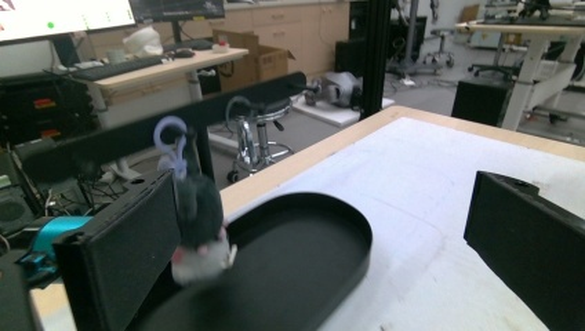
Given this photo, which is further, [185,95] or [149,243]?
[185,95]

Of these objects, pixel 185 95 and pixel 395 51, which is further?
pixel 395 51

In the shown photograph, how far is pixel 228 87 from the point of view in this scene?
2540mm

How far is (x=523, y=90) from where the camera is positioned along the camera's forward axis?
1736 mm

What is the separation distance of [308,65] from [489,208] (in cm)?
339.4

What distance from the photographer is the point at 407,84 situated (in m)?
3.26

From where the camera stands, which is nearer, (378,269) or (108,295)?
(108,295)

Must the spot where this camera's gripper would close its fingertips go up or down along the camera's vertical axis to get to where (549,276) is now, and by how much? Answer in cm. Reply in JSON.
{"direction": "down", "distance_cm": 1.8}

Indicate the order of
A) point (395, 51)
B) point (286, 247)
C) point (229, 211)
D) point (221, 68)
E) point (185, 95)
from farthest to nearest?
point (395, 51) > point (221, 68) > point (185, 95) > point (229, 211) > point (286, 247)

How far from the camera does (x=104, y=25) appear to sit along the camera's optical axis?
135.4cm

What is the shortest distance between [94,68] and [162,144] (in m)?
1.38

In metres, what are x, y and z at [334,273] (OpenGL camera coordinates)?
(0.047, -0.119, -0.324)

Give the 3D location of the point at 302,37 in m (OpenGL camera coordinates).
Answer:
(0.117, 1.313, -3.101)

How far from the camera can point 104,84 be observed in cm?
113.1

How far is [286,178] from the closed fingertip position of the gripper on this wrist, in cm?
41.9

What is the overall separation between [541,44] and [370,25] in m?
1.01

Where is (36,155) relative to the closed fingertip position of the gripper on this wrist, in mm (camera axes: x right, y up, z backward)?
(-166, 12, -68)

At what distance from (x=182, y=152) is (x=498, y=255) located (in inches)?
8.70

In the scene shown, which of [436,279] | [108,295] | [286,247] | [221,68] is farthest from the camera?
[221,68]

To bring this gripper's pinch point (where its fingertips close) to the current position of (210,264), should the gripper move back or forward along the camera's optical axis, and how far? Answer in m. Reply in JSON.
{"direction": "forward", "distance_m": 0.158}

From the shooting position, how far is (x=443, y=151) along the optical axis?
557 millimetres

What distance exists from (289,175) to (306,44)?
2.94m

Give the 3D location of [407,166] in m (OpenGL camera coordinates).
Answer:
(0.200, -0.004, -0.514)

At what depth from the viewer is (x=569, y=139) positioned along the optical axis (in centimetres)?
191.4

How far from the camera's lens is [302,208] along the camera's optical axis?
0.41 meters

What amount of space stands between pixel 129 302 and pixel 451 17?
17.128ft

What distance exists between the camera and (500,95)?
190.1 centimetres
